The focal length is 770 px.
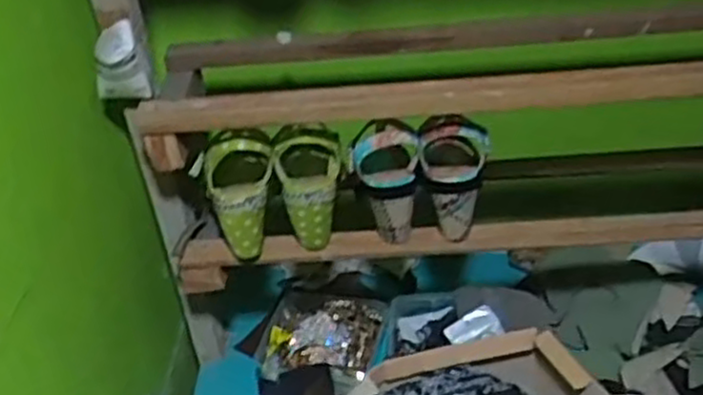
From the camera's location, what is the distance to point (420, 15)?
1280mm

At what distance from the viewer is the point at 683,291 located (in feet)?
3.694

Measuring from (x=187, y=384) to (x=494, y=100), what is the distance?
621mm

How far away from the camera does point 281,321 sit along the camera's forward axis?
3.718 feet

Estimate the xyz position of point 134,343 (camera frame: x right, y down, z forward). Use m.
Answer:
(-0.286, 0.192, 1.002)

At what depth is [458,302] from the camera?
3.750 ft

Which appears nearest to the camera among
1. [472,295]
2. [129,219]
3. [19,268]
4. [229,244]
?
[19,268]

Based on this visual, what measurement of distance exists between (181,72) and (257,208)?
9.48 inches

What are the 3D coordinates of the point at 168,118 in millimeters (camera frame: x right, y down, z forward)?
(-202, -86, 848)

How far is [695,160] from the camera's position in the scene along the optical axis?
1.080 meters

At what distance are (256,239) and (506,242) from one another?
1.007 ft

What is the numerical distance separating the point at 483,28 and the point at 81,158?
1.715 ft

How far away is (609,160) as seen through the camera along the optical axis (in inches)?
43.85

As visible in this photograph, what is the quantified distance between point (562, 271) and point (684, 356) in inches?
8.29

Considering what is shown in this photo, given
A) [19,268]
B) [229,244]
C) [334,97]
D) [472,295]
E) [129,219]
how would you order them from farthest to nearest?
[472,295]
[129,219]
[229,244]
[334,97]
[19,268]

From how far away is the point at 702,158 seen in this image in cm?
107.7

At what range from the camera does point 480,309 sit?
3.404ft

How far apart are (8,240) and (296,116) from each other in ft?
1.046

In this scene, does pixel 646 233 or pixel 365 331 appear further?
pixel 365 331

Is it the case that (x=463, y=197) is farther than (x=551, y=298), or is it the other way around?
(x=551, y=298)

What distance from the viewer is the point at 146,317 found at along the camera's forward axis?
3.467 feet

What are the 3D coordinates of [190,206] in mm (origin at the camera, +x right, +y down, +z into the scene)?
(-217, 12, 1031)

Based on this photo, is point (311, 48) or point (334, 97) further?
point (311, 48)
